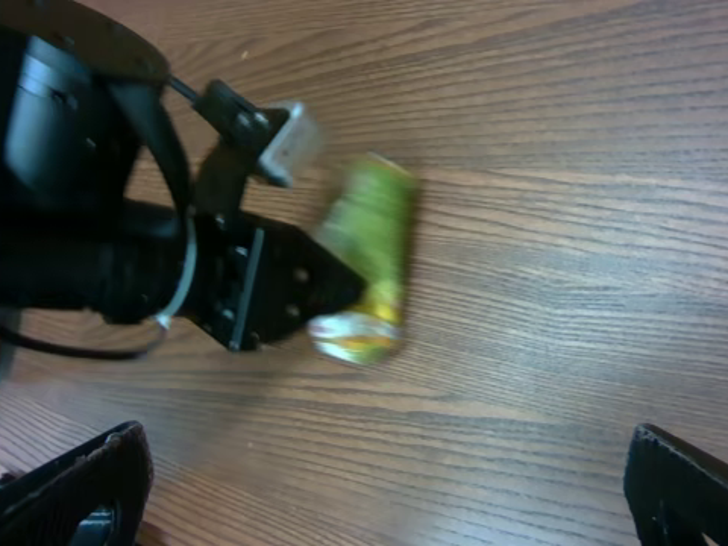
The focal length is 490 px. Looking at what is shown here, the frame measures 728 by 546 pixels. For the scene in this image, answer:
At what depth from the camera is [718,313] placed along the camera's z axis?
0.913 feet

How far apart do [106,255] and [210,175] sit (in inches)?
2.80

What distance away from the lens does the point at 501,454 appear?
1.071ft

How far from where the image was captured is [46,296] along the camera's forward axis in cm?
20.9

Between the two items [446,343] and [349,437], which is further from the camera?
[349,437]

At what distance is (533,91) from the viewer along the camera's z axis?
1.124 feet

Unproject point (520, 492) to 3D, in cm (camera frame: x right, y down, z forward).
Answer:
(10.3, 14.4, 31.8)

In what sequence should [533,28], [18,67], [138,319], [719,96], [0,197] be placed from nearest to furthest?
1. [18,67]
2. [0,197]
3. [138,319]
4. [719,96]
5. [533,28]

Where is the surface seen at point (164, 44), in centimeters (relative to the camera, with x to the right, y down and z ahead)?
(-21.2, -24.3, 52.8)

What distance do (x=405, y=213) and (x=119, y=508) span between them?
0.993 feet

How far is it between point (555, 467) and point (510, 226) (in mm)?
162

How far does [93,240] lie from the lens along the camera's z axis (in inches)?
8.41

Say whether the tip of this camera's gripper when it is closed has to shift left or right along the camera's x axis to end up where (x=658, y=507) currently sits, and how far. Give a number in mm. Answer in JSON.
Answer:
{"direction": "right", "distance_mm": 46}

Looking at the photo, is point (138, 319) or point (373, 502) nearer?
point (138, 319)

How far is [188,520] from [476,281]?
334 millimetres

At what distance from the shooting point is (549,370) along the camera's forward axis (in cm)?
31.8

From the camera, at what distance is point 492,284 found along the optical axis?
34.2 centimetres

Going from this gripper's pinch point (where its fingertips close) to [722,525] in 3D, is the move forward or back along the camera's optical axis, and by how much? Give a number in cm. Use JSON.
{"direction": "back", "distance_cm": 2.8}

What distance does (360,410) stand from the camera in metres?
0.378

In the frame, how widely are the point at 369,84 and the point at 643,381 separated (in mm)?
301

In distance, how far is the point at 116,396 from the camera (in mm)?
504

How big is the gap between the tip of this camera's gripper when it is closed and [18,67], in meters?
0.164

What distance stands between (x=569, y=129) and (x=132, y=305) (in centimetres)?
28.8

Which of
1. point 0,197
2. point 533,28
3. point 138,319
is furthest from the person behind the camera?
point 533,28

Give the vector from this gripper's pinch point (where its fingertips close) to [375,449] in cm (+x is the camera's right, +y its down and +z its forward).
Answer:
(0.5, 9.8, 27.4)

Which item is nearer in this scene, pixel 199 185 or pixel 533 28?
pixel 199 185

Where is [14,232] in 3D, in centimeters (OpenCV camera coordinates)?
(-13.6, -1.6, 19.5)
